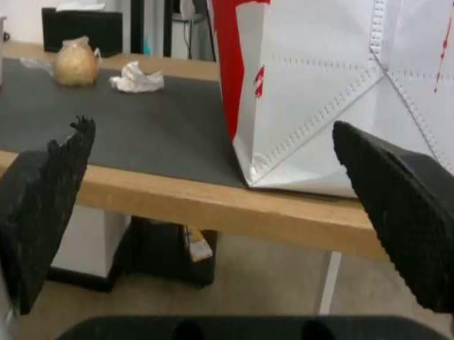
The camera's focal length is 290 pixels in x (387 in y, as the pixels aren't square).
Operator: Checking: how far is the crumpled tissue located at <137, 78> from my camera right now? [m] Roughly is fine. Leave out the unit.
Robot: 0.53
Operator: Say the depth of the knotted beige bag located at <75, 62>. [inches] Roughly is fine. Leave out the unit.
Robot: 21
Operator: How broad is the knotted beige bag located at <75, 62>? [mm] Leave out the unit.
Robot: 79
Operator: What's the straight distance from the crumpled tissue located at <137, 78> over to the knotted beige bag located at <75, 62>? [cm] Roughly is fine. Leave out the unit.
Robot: 12
